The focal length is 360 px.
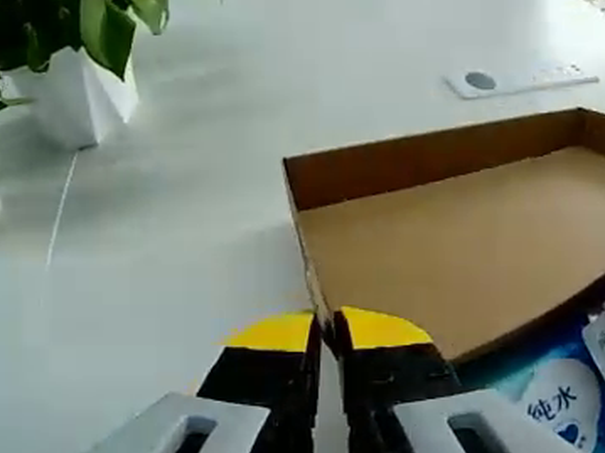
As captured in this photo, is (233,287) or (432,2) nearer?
(233,287)

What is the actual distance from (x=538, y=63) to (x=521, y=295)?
0.449 m

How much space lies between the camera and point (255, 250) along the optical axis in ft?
0.891

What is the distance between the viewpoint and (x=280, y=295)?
0.818ft

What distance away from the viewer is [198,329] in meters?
0.237

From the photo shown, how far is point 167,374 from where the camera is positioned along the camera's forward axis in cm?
21.8

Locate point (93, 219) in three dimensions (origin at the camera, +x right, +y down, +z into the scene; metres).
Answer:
(-0.197, 0.003, 0.297)

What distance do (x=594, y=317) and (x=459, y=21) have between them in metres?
0.536

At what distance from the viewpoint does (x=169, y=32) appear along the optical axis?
52.0cm

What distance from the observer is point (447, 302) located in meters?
0.161

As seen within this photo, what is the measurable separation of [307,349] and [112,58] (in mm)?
233

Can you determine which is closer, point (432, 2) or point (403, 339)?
point (403, 339)

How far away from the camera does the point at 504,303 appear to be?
14.9cm

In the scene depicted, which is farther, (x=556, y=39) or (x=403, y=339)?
(x=556, y=39)

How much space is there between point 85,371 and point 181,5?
2.239 feet

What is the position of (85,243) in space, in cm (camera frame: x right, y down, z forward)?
(-19.7, 2.5, 28.2)

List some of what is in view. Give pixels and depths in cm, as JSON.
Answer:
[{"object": "white power strip", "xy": [521, 78], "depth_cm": 38.5}]

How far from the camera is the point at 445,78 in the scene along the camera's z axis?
15.29 inches
